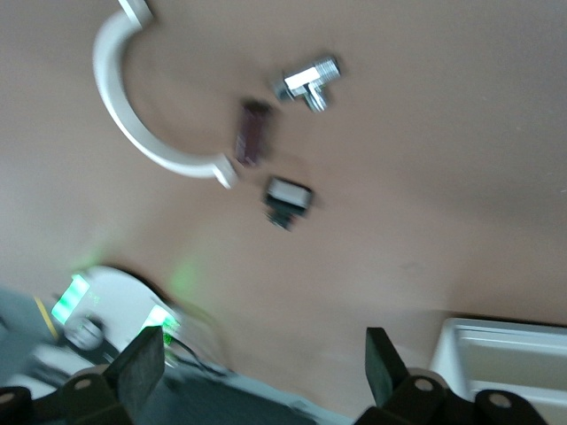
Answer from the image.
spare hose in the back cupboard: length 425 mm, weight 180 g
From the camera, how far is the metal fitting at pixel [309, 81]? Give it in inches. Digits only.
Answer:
11.4
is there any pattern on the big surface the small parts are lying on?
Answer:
no, it looks plain and mostly smooth, in a brownish beige.
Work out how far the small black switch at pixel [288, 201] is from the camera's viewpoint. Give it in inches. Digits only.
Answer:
14.5
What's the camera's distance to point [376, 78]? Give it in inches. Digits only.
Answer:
11.6
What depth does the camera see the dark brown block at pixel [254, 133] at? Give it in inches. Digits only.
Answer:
12.9
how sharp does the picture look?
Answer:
it's a bit soft and blurry overall.
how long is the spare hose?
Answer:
425 mm
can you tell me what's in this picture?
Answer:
a few small parts, including a shiny metal t-shaped fitting, a dark brown block and a white curved piece, lie on a beige surface, with dark gripper fingers at the bottom, a white device with green lights and the corner of a white tray.
